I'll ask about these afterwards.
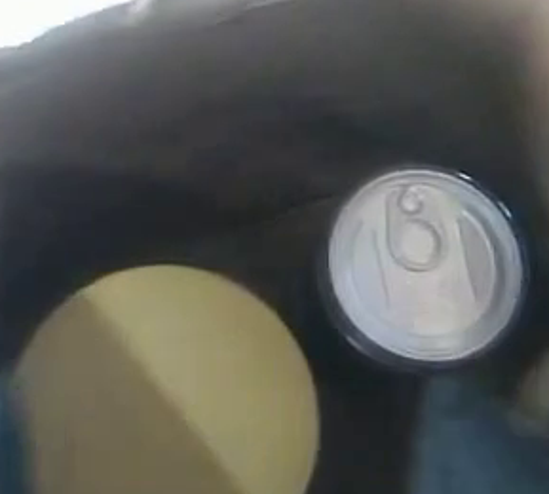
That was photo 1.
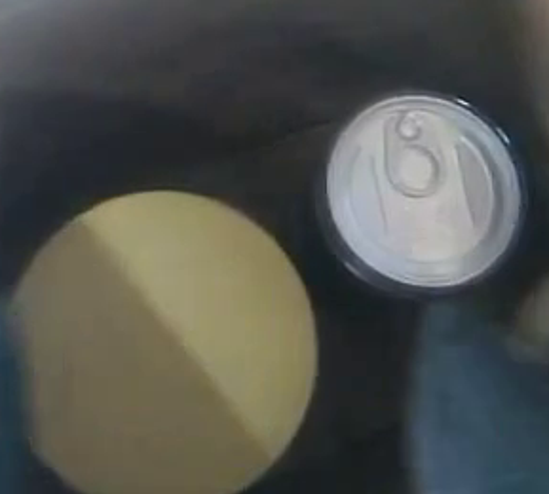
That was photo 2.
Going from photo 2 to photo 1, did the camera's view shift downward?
no

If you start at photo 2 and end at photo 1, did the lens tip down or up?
up

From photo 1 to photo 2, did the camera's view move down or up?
down

